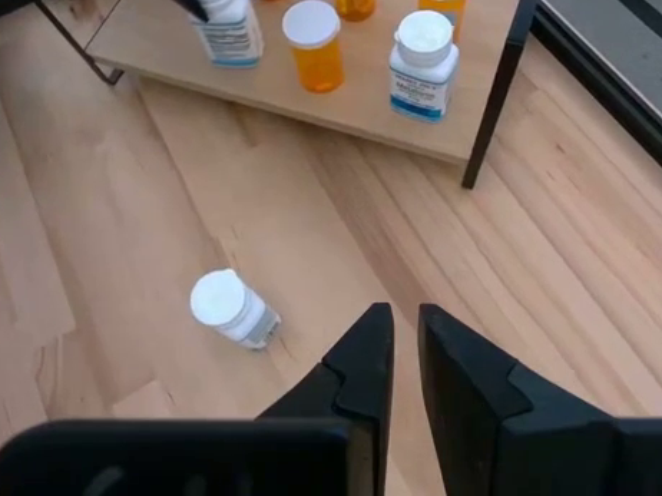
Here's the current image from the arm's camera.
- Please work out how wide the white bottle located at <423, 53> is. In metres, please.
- 0.050 metres
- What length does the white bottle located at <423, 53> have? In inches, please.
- 3.4 inches
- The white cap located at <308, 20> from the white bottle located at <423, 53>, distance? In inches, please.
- 4.0 inches
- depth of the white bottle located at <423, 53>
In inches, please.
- 13.0 inches
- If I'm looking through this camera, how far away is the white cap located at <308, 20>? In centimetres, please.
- 36.8 centimetres
